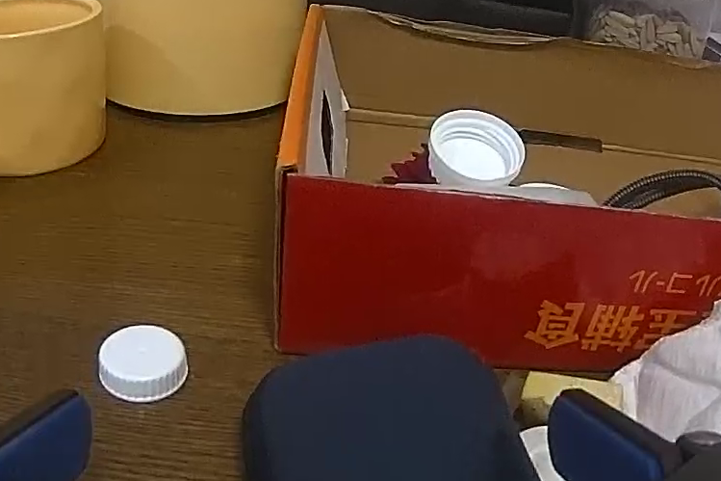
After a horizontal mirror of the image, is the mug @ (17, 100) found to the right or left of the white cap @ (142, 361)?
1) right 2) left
1) right
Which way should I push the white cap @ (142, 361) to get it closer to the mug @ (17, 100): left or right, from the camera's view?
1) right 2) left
2) left
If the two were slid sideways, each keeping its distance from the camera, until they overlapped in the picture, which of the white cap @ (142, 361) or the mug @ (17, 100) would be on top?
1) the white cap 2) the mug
1) the white cap
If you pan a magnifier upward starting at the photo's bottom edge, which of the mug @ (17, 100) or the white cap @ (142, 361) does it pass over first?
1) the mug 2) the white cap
2) the white cap
